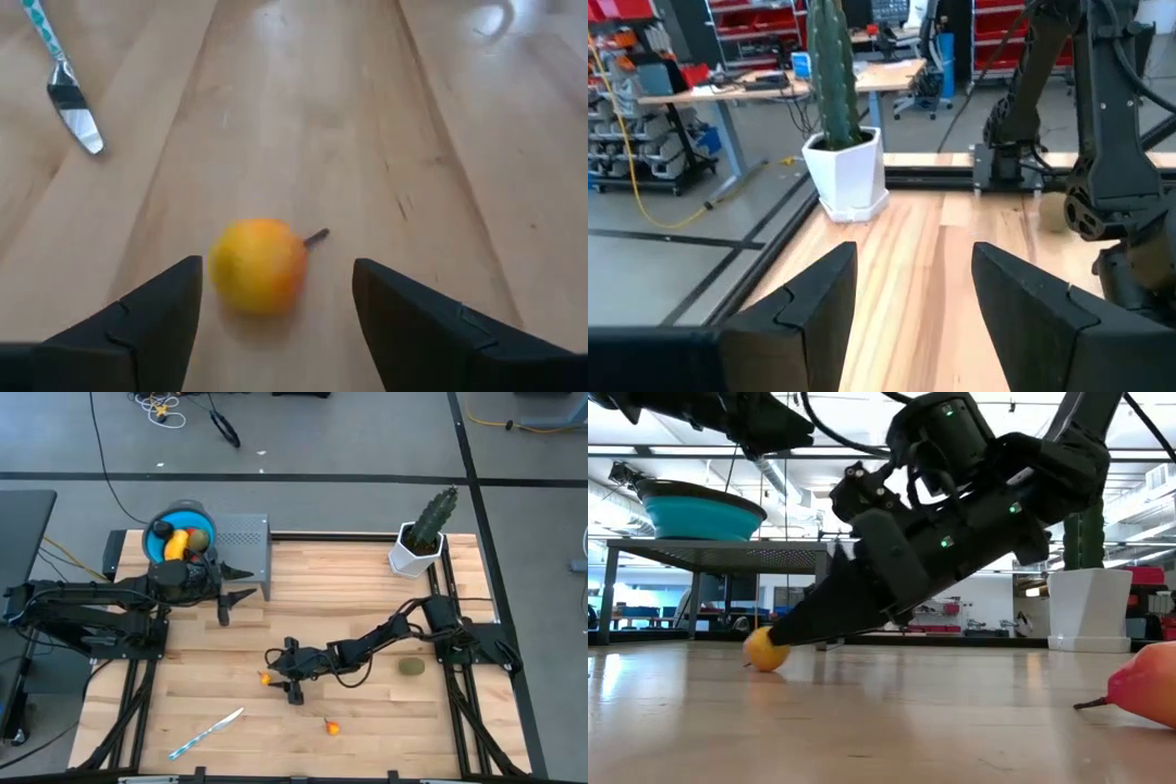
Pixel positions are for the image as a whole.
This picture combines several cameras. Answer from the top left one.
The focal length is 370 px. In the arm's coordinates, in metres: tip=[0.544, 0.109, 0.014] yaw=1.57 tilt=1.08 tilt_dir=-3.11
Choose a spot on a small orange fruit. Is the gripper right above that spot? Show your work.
Small orange fruit: at (259, 264)
Where the gripper would land: (285, 281)
Gap right in the picture ≈ -0.007 m
Gap up in the picture ≈ 0.004 m
Picture right, in the arm's axes = (cos(yaw), sin(yaw)) = (cos(1.57), sin(1.57)) = (0.001, 1.000)
Picture up, in the arm's axes = (-sin(yaw), cos(yaw)) = (-1.000, 0.001)
Move = gap right * picture right + gap up * picture up = -0.007 * (0.001, 1.000) + 0.004 * (-1.000, 0.001) = (-0.004, -0.007) m
Target = tip + move = (0.544, 0.109) + (-0.004, -0.007) = (0.540, 0.102) m
Distance to move = sqrt((-0.004)^2 + (-0.007)^2) = 0.008 m
Lined up (within 0.02 m)? 0.008 < 0.02, so yes
